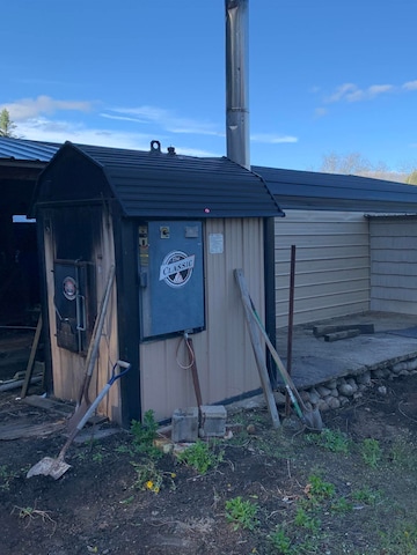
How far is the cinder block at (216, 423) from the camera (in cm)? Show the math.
Endpoints: (213, 405), (213, 437)
Physical size ≈ 25.0 cm
Size in the image = 437 − 405 = 32 px
Focal length ≈ 540 px
Distance = focal length × physical size / size in the image = 540 × 25.0 / 32 = 421.9 cm
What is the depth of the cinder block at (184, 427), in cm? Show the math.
Endpoints: (185, 408), (185, 442)
Physical size ≈ 25.4 cm
Size in the image = 442 − 408 = 34 px
Distance = focal length × physical size / size in the image = 540 × 25.4 / 34 = 403.4 cm
